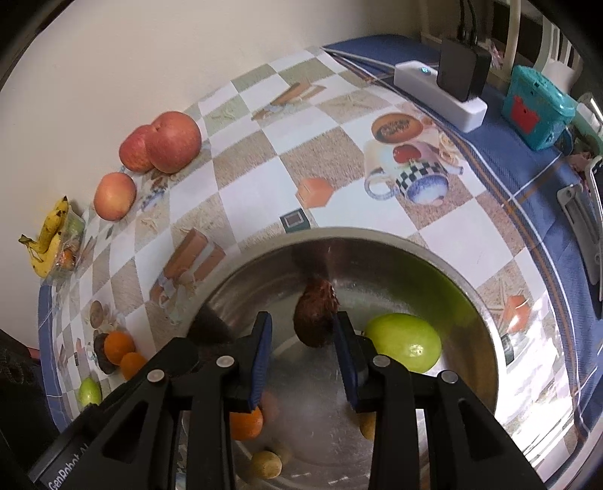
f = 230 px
I need the actual distance from the spot at (460, 364) to the black adapter @ (452, 90), not the on-screen one. Answer in a sentence. Answer: Between the spot at (460, 364) and the black adapter @ (452, 90), the distance is 24.8 cm.
Looking at this photo, is the black adapter @ (452, 90) or the steel bowl @ (486, 316) farther from where the picture was taken? Answer in a sentence. Answer: When the black adapter @ (452, 90) and the steel bowl @ (486, 316) are compared by camera distance, the farther is the black adapter.
Which has the lower depth value, the spot at (412, 150) or the spot at (127, 153)? Answer in a sentence. Answer: When the spot at (412, 150) and the spot at (127, 153) are compared by distance to the camera, the closer is the spot at (412, 150).
Is the spot at (460, 364) farther from the camera than the spot at (459, 271), or is it the other way around? Answer in a sentence. Answer: In this photo, of the spot at (460, 364) and the spot at (459, 271), the more distant one is the spot at (459, 271).
Estimate the distance from the camera to the spot at (236, 401). Answer in a sentence. Answer: The z-distance from the camera to the spot at (236, 401) is 6.4 cm.
Which is closer to where the photo was taken from, the spot at (193, 346) or the spot at (137, 187)? Answer in a sentence. Answer: In this photo, of the spot at (193, 346) and the spot at (137, 187), the one closer to the camera is the spot at (193, 346).
